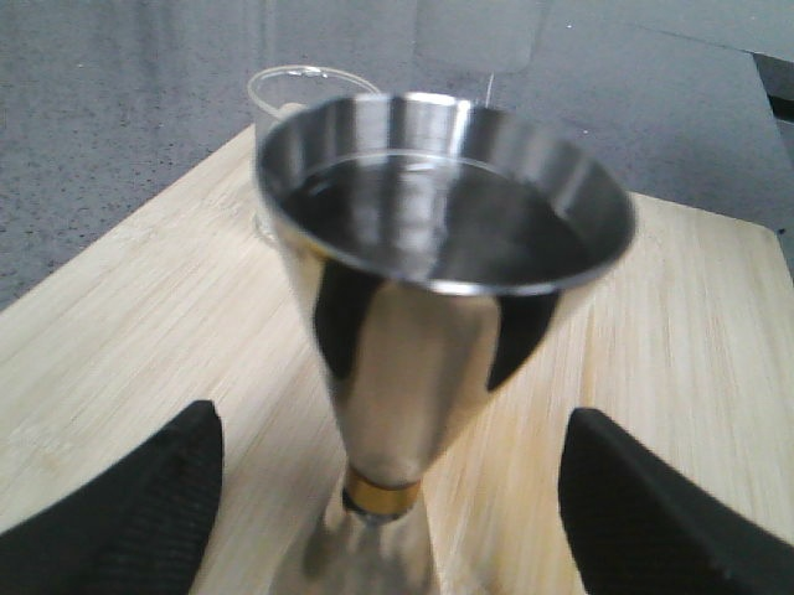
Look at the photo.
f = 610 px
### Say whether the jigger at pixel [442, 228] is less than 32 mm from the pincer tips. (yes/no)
No.

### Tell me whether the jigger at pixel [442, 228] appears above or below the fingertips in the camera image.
Above.

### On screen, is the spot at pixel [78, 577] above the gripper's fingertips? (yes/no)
No.

